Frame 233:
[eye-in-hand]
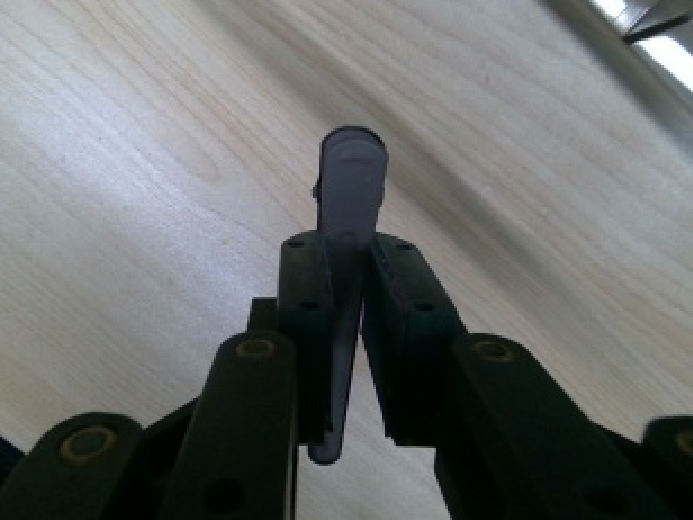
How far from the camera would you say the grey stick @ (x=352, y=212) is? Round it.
approximately 9 centimetres
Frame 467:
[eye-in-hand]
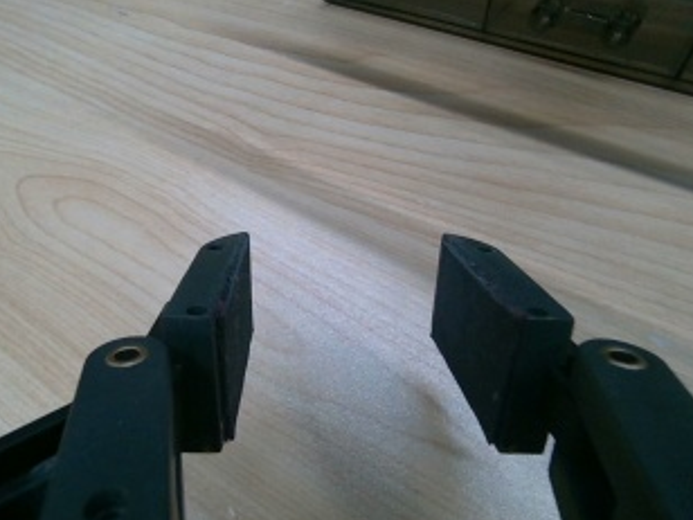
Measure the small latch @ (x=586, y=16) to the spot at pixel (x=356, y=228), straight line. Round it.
approximately 12 centimetres
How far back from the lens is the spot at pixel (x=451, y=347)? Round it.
approximately 9 centimetres
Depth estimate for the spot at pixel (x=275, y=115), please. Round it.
approximately 18 centimetres
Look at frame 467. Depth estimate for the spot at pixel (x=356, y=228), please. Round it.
approximately 15 centimetres
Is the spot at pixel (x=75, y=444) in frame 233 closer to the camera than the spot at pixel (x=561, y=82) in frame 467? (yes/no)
yes
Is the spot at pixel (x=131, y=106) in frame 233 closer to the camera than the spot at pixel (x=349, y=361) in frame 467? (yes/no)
no
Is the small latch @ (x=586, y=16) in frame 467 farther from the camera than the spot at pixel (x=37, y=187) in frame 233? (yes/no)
yes
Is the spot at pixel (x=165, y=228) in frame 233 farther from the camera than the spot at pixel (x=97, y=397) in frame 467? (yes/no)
yes
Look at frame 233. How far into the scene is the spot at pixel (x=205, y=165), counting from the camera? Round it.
approximately 16 centimetres
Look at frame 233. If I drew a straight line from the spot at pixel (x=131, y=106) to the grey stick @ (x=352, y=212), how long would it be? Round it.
approximately 10 centimetres
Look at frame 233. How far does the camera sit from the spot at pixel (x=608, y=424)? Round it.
approximately 18 centimetres
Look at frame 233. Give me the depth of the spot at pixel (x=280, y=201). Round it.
approximately 16 centimetres
